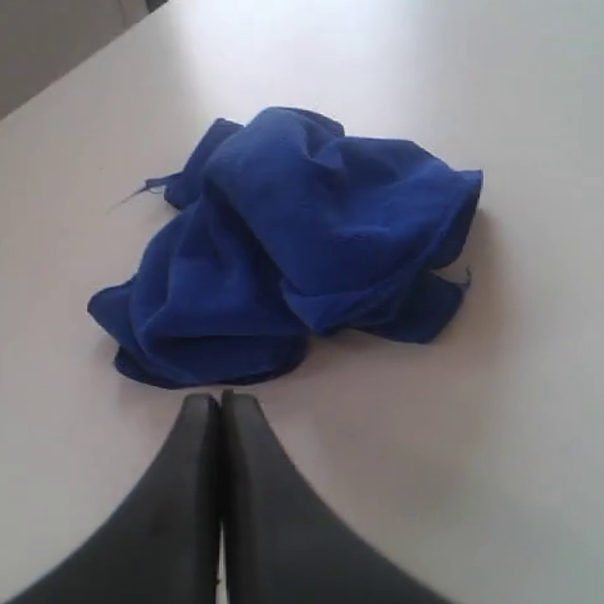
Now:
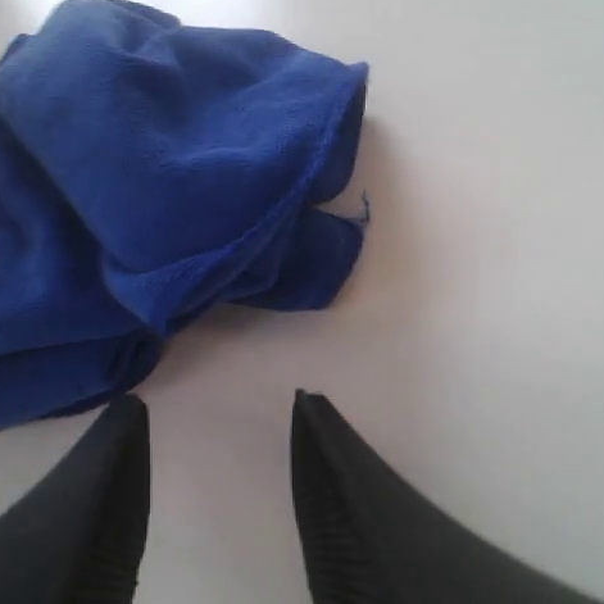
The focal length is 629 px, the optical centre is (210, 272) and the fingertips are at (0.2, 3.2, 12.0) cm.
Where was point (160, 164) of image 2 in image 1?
[330, 233]
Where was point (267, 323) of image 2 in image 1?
[379, 348]
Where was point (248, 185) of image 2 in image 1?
[385, 253]
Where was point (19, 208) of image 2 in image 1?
[223, 246]
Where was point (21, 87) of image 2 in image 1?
[237, 171]
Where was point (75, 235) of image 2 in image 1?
[260, 268]
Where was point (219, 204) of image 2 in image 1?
[364, 262]
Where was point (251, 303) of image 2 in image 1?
[373, 331]
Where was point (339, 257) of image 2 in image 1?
[442, 309]
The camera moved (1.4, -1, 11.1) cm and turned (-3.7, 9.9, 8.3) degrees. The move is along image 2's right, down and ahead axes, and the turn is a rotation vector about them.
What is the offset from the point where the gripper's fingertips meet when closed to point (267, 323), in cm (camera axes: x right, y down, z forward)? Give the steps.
In image 1: (379, 348)
Lens distortion: small
Corrected for the turn = (379, 348) rotated by (3.7, -9.9, -8.3) degrees = (272, 289)
Shift in y = 289 - 323 = -34 px
Pixels from centre = 289 - 272 = 17 px
Depth = (focal length * move down - pixels from centre * move ahead) / shift = (629 * (-1) - 17 * 11.1) / (-34) = (-629 - 188.7) / (-34) = -817.7 / (-34) = 24.1 cm
Right of the camera = (x - centre x) * depth / focal length = (267 - 210) * 24.1 / 629 = 2.2 cm
Down from the camera = (y - centre y) * depth / focal length = (323 - 272) * 24.1 / 629 = 2.0 cm
From the fingertips = (right, down, depth) - fingertips = (2.2, 2.0, 24.1) - (0.2, 3.2, 12.0) = (2.0, -1.2, 12.1) cm
Between the fingers? no
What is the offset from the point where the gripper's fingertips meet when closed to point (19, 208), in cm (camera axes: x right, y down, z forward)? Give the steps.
In image 1: (223, 246)
Lens distortion: small
Corrected for the turn = (223, 246) rotated by (3.7, -9.9, -8.3) degrees = (107, 211)
Shift in x = 107 - 19 = 88 px
Pixels from centre = 107 - 210 = -103 px
Depth = (focal length * move right - pixels from centre * move ahead) / shift = (629 * 1.4 - (-103) * 11.1) / 88 = (880.6 - (-1143.3)) / 88 = 2023.9 / 88 = 23.0 cm
Right of the camera = (x - centre x) * depth / focal length = (19 - 210) * 23.0 / 629 = -7.0 cm
Down from the camera = (y - centre y) * depth / focal length = (208 - 272) * 23.0 / 629 = -2.3 cm
From the fingertips = (right, down, depth) - fingertips = (-7.0, -2.3, 23.0) - (0.2, 3.2, 12.0) = (-7.2, -5.5, 11.0) cm
Between the fingers? no
